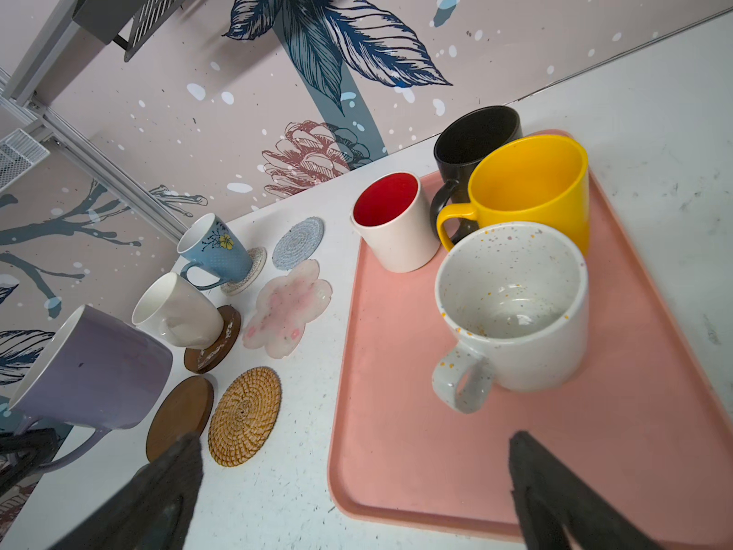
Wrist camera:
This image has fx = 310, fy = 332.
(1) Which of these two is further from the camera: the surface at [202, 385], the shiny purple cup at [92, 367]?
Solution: I'd go with the surface at [202, 385].
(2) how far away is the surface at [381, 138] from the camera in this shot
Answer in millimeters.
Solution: The depth is 585 mm.
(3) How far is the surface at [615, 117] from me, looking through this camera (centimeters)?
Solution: Estimated at 35.9 cm.
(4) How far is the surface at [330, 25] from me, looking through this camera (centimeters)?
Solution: 46.9 cm from the camera.
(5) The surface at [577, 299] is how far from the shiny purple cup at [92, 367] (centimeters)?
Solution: 35.0 cm or so.
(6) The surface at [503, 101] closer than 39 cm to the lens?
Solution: No
